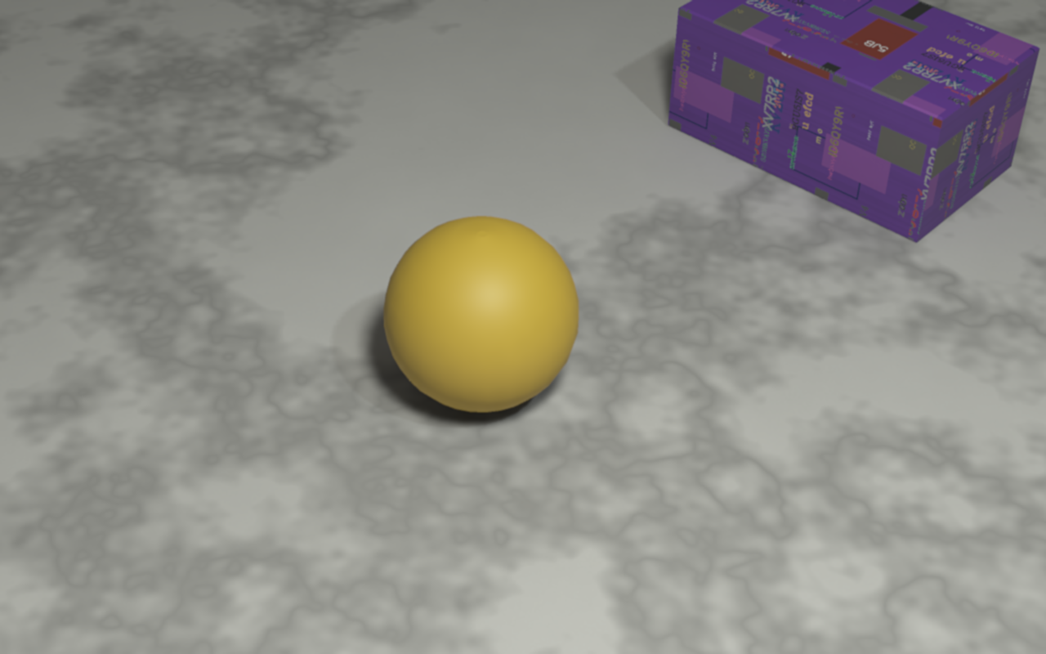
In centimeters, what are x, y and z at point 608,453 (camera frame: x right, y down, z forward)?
(2.9, 4.3, 57.6)

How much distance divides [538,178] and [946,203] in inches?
6.49

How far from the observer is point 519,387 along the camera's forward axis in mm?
562

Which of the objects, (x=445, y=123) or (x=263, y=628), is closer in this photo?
(x=263, y=628)

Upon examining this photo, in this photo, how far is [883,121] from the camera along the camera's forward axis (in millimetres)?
656

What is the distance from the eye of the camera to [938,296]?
2.125ft

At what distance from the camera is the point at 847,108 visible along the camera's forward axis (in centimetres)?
66.5

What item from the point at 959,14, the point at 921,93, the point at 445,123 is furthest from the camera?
the point at 959,14

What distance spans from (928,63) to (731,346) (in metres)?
0.146

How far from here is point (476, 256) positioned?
0.552 metres

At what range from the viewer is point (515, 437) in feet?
1.906

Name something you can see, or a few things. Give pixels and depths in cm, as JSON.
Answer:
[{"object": "box", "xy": [855, 100], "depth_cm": 66.1}]

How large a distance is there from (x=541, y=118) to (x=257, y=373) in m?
0.201

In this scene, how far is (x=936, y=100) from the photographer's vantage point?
647 mm

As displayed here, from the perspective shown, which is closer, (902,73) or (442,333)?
(442,333)

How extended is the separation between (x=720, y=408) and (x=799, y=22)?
0.609ft

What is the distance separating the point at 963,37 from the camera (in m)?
0.686

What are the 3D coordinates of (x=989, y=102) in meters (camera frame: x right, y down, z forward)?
(0.182, -0.088, 0.665)
